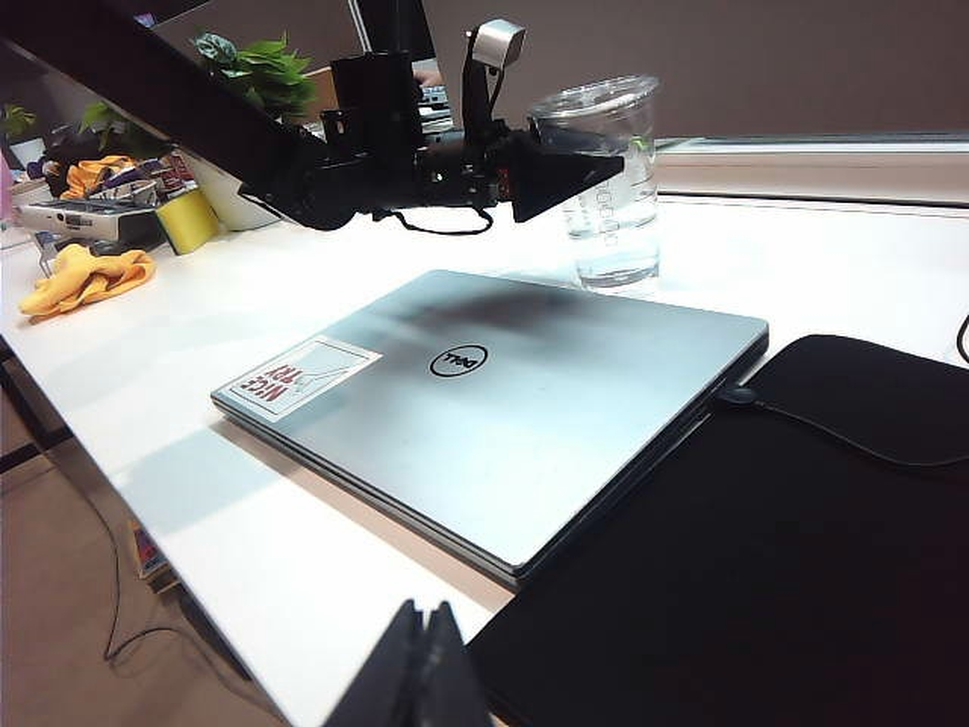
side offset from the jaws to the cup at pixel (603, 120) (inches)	3 to the right
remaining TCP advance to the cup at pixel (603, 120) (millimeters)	418
